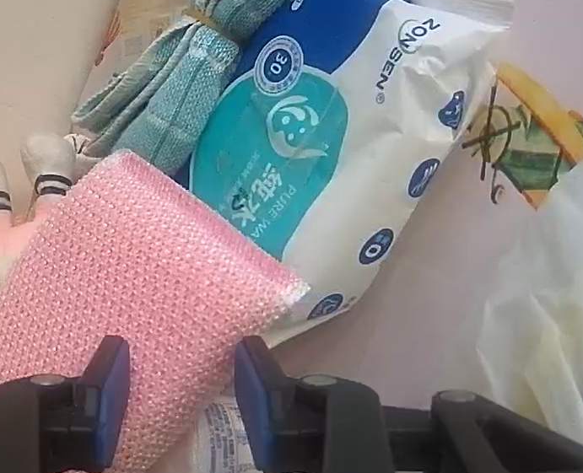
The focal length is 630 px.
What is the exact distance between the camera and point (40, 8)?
0.330 meters

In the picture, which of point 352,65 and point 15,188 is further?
point 15,188

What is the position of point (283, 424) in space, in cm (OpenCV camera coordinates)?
(-0.1, 2.9, 9.5)

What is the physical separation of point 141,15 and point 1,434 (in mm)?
317

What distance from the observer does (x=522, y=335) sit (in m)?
0.148

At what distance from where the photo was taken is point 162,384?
0.138m

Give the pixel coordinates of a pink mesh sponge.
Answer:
(119, 281)

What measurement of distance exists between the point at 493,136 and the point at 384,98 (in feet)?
0.135

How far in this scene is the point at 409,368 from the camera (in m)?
0.210

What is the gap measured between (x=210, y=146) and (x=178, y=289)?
9.7cm

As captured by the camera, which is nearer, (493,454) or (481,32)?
(493,454)

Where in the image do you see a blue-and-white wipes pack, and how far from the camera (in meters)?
[347,137], 0.196 meters

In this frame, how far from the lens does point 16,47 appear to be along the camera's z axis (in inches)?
12.90

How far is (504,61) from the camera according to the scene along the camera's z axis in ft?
0.656

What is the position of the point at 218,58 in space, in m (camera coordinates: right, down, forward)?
(-0.026, -0.066, 0.226)

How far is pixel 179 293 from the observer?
0.144 meters

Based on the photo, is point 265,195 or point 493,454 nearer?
point 493,454

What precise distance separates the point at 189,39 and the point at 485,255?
0.427ft

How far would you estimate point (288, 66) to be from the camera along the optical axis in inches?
8.45
